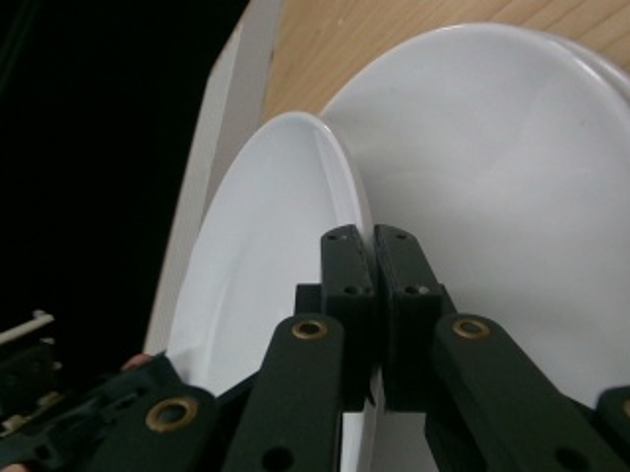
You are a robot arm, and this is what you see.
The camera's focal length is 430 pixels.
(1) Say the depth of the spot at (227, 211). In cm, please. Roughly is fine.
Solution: 23 cm
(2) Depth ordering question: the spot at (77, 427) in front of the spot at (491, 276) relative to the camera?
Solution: no
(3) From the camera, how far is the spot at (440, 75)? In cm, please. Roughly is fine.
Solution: 14 cm
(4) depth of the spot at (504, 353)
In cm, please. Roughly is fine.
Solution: 6 cm
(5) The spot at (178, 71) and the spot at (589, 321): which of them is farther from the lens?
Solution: the spot at (178, 71)
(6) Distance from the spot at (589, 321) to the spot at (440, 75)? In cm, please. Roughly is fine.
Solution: 9 cm
